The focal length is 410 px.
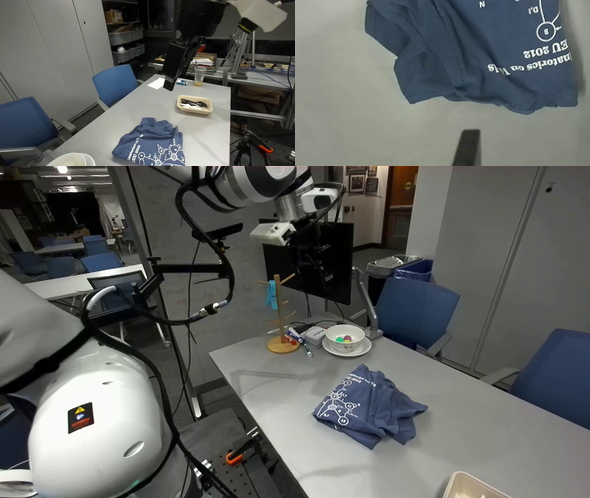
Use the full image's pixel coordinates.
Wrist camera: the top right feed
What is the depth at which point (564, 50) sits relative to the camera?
559 millimetres

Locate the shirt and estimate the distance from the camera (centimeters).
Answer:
(508, 19), 55.1 centimeters

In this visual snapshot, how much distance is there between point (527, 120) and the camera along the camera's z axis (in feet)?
2.228

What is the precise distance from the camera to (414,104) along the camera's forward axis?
2.303 feet

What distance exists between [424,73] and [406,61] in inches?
1.40

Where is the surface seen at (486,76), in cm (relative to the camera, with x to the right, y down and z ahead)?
(6.4, -0.9, 58.7)

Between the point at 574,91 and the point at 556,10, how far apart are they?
0.134m

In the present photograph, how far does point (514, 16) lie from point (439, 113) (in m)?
0.237

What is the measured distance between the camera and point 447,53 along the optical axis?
1.895 ft

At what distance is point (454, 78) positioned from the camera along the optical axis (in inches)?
23.05

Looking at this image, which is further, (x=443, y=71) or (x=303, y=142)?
(x=303, y=142)

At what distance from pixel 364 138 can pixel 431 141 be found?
0.394 ft

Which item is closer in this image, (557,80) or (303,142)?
(557,80)

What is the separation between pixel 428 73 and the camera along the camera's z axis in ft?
2.104

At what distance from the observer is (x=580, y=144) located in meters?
0.688

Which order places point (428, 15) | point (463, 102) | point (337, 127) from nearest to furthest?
point (428, 15)
point (463, 102)
point (337, 127)

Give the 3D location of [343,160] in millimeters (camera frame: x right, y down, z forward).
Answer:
(-183, 148, 805)

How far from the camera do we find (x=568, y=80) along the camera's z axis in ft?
1.920
